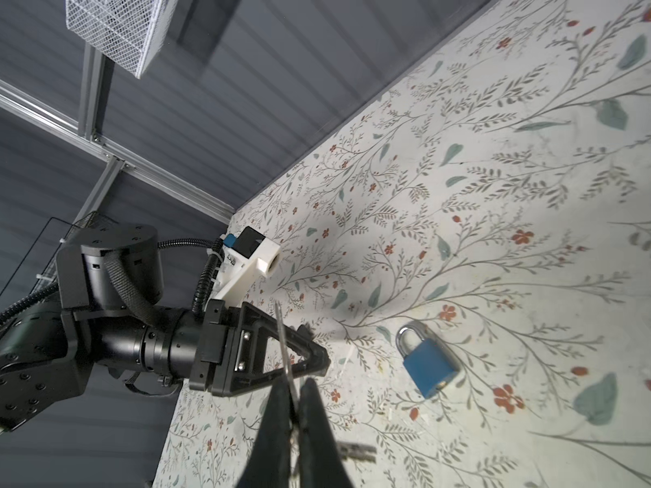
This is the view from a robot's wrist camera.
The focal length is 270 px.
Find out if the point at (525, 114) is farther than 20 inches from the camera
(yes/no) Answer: No
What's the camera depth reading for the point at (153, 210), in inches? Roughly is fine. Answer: Along the camera's viewing axis, the point at (153, 210) is 31 inches out.
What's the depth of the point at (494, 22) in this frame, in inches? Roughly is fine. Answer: Looking through the camera, the point at (494, 22) is about 15 inches away.
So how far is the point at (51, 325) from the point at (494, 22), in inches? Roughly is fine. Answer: The point at (494, 22) lies at a distance from the point at (51, 325) of about 23 inches.
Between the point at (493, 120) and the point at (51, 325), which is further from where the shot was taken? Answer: Of the point at (51, 325) and the point at (493, 120), the one sitting further away is the point at (493, 120).
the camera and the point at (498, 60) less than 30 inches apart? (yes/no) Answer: Yes
